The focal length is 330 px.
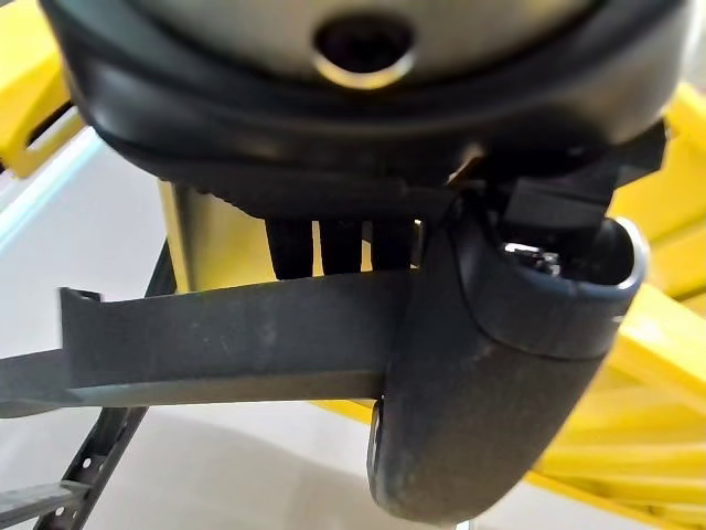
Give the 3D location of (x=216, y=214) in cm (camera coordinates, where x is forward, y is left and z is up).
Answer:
(17.2, 7.8, 3.3)

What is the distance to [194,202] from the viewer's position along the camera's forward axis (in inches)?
6.59

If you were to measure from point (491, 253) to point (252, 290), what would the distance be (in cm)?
6.6

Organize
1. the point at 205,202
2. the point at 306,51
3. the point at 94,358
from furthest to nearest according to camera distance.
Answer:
the point at 205,202 → the point at 94,358 → the point at 306,51

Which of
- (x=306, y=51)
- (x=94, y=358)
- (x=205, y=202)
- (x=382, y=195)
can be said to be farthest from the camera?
(x=205, y=202)

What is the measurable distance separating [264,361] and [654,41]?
0.330 ft

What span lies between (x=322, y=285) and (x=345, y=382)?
0.027 meters

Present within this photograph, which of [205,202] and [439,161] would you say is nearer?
[439,161]

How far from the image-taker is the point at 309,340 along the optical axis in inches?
3.59

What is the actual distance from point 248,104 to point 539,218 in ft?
0.184

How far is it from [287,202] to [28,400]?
0.418 feet

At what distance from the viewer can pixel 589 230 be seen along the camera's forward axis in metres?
0.064

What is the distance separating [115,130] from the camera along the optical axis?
60mm

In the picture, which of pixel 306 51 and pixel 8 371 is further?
pixel 8 371

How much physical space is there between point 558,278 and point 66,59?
0.090 metres

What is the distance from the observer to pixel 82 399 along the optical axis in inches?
4.50

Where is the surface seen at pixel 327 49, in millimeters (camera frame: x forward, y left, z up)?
(51, 6, 35)

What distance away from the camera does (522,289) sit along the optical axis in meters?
0.062

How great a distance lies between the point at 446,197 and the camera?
0.072 m

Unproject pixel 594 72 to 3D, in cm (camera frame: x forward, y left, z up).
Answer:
(4.8, -3.3, 3.0)

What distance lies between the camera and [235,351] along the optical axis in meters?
0.096

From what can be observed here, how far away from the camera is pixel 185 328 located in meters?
0.101
